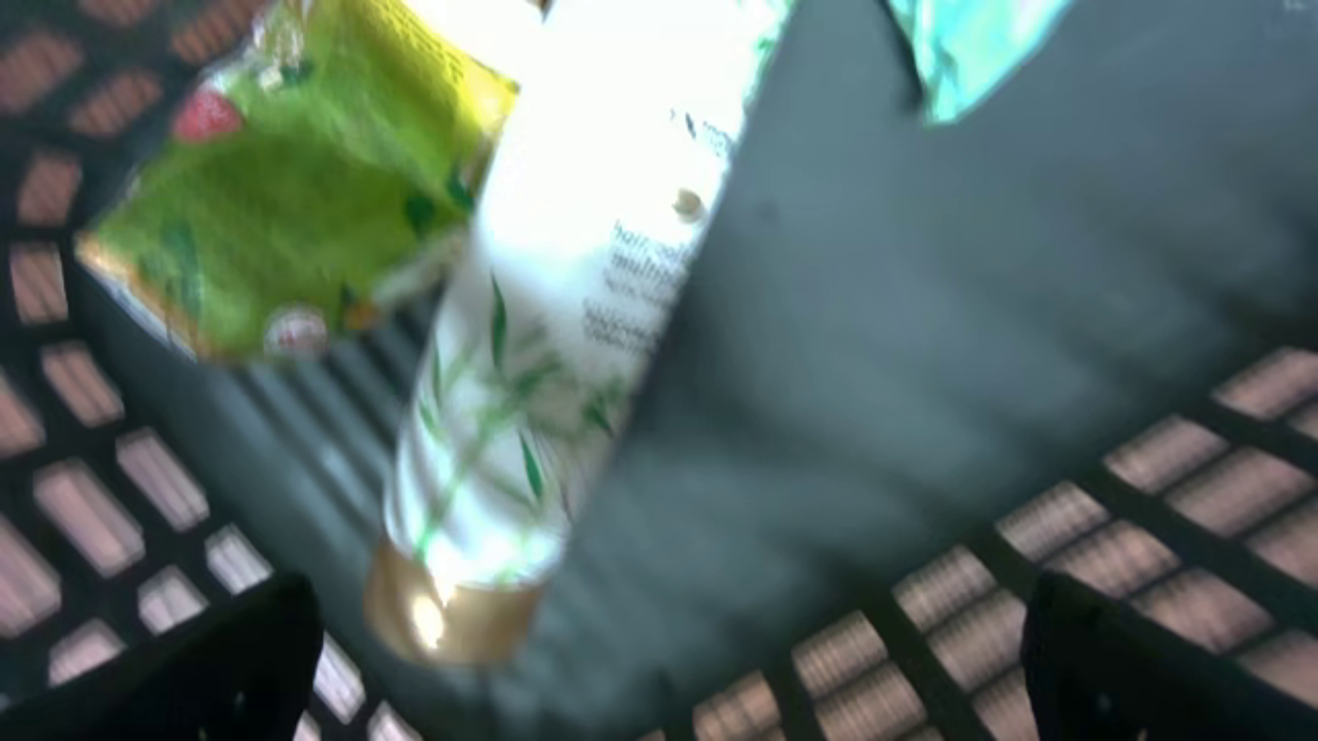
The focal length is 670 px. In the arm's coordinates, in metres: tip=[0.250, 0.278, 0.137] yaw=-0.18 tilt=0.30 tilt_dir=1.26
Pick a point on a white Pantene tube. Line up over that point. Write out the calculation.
White Pantene tube: pixel (639, 85)
Where the gripper would land: (644, 422)
Offset right in the picture ≈ -0.003 m
Offset up in the picture ≈ 0.087 m
Picture right, in the arm's axes = (cos(yaw), sin(yaw)) = (cos(-0.18), sin(-0.18)) = (0.984, -0.179)
Picture up, in the arm's axes = (-sin(yaw), cos(yaw)) = (0.179, 0.984)
Move = offset right * picture right + offset up * picture up = -0.003 * (0.984, -0.179) + 0.087 * (0.179, 0.984) = (0.013, 0.086) m
New position = tip + move = (0.250, 0.278) + (0.013, 0.086) = (0.263, 0.364) m
Distance to move = sqrt(0.013^2 + 0.086^2) = 0.087 m
Lined up to begin with (within 0.02 m)? 0.087 >= 0.02, so no
